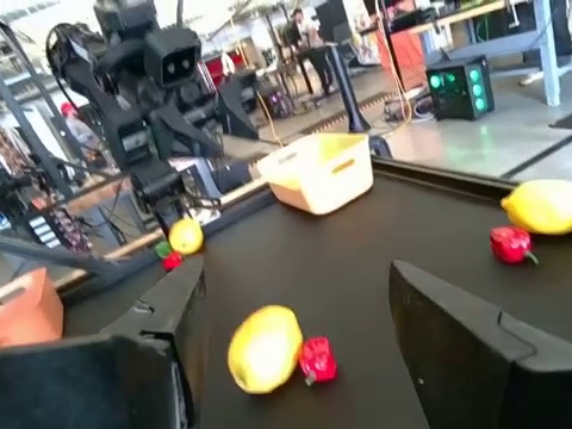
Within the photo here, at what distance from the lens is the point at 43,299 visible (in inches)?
21.66

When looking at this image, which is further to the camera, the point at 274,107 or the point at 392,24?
the point at 274,107

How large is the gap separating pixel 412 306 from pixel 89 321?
61.3cm

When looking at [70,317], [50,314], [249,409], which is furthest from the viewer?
[70,317]

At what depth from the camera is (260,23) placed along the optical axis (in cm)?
446.1

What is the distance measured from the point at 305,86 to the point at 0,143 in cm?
324.9

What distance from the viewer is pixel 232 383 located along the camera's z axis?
0.352m

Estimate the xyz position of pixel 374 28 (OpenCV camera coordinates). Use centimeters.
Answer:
(93.5, -196.7, 407.6)

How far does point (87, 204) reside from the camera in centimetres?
200.4

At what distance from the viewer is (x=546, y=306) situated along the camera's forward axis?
29.8 cm

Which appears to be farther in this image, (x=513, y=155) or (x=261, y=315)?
(x=513, y=155)

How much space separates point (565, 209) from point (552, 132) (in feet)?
8.922

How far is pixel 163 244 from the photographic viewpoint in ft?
2.297

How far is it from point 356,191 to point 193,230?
0.938 feet

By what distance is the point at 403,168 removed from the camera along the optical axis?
62.1cm

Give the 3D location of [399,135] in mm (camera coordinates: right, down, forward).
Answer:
(1105, -771, 3779)

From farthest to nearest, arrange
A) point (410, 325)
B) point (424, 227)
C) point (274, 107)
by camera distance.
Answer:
point (274, 107), point (424, 227), point (410, 325)

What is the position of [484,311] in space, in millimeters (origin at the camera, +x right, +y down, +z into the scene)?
(37, 18, 72)

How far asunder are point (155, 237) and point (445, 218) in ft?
1.821

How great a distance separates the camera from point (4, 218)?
217.7 cm

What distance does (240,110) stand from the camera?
41.9 centimetres

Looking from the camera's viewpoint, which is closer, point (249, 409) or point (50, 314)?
point (249, 409)

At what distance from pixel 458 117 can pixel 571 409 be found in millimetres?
3855
